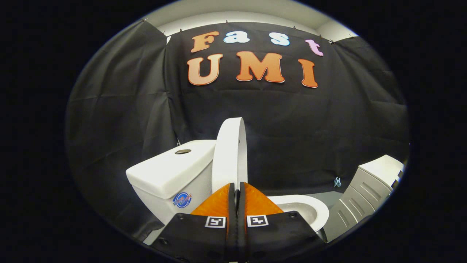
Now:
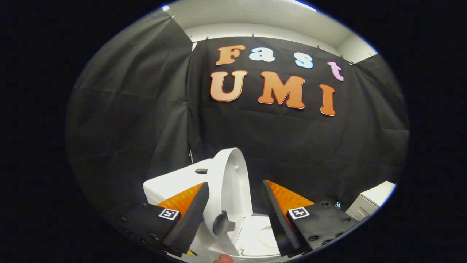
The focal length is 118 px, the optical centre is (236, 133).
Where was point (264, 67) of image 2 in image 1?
[239, 47]
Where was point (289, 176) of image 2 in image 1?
[280, 152]
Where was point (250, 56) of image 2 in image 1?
[224, 40]
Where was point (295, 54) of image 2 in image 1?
[271, 34]
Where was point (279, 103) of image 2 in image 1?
[258, 79]
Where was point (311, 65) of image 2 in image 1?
[287, 43]
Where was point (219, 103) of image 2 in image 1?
[198, 87]
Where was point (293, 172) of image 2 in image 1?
[284, 147]
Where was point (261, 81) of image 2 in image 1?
[237, 61]
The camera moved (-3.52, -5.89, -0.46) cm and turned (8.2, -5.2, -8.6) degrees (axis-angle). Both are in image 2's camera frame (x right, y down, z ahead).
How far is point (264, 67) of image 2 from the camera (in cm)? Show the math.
Same point in image 1: (239, 47)
Lens distortion: too large to triangulate
Depth by eye ≈ 96.7 cm
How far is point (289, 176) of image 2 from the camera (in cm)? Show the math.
Same point in image 1: (280, 152)
Lens distortion: too large to triangulate
Depth by eye ≈ 97.0 cm
